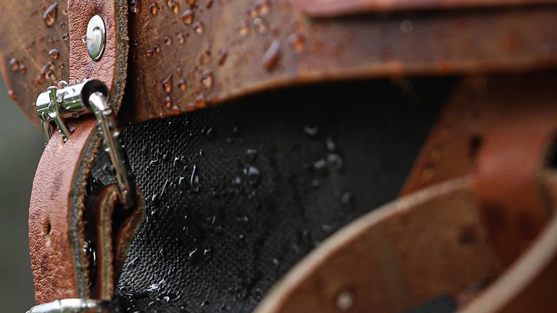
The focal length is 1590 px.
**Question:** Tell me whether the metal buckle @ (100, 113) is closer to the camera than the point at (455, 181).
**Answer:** no

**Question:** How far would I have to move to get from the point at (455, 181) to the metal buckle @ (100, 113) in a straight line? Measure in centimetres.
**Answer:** around 7.8 cm

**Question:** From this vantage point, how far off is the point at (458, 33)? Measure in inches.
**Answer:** around 10.9 in

